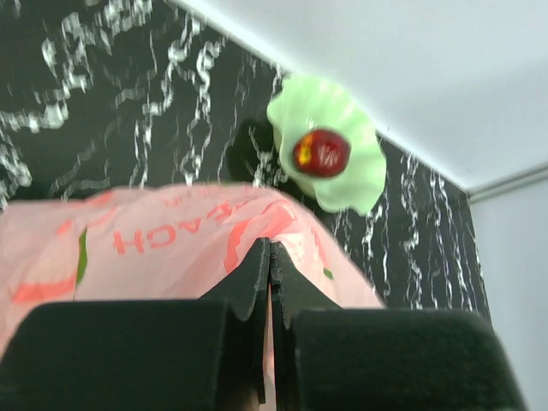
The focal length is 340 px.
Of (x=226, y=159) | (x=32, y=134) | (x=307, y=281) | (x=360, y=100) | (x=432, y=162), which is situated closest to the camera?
(x=307, y=281)

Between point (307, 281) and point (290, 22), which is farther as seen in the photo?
point (290, 22)

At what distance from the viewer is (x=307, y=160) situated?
476 mm

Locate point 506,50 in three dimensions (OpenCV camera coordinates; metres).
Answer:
(0.375, -0.256, 0.535)

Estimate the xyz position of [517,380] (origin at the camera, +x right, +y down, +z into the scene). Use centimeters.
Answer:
(49.7, 35.3, 67.8)

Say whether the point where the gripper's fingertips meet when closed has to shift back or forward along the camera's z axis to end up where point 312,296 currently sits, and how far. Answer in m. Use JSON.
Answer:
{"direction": "back", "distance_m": 0.062}

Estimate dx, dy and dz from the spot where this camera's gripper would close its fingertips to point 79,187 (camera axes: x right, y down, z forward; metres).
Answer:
(-0.191, -0.040, 0.177)

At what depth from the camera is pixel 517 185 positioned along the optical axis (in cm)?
81.1

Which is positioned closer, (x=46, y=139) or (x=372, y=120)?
(x=46, y=139)

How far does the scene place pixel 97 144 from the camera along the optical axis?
13.80 inches

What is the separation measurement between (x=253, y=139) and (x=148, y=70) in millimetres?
162

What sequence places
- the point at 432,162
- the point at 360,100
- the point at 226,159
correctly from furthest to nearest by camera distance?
the point at 432,162, the point at 360,100, the point at 226,159

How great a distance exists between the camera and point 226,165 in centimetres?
43.9

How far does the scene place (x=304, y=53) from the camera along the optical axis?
0.57m

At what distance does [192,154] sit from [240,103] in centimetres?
12.8

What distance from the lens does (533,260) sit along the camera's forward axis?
2.411 ft

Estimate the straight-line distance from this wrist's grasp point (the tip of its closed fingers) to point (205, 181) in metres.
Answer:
0.28

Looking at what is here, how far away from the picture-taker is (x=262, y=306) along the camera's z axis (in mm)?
85

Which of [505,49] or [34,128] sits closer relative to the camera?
[34,128]

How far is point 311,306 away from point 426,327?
4.8 cm

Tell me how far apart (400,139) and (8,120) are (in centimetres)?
67.6

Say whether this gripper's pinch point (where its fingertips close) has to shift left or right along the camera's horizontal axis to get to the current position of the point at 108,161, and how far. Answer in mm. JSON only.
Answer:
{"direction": "left", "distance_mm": 175}

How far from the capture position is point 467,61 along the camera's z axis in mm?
557

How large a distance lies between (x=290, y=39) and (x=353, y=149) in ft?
0.69

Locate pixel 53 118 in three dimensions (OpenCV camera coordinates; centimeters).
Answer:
(-22.4, -9.1, 33.4)

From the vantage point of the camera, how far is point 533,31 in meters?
0.50

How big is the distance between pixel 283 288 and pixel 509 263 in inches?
34.47
